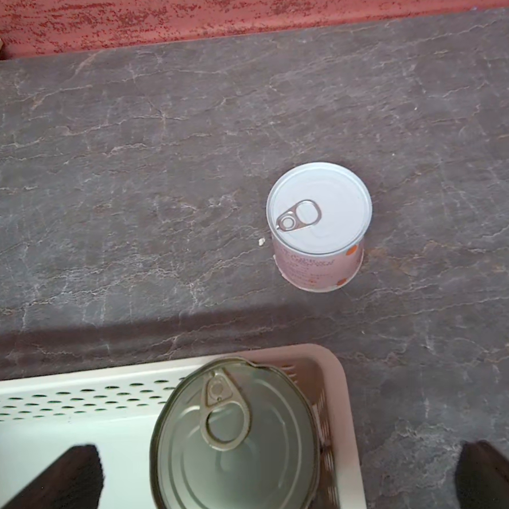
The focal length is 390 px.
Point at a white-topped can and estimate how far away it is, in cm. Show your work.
Pixel: (319, 199)
Edge pixels: (272, 235), (370, 218)
Span in the image = √((370 - 272)² + (235 - 218)²) = 99 px
True span ≈ 7.0 cm
Distance from the camera = focal length × true span / span in the image = 390 × 7.0 / 99 = 27.6 cm
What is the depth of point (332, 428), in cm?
19.0
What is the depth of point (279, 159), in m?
0.383
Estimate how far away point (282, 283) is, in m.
0.322
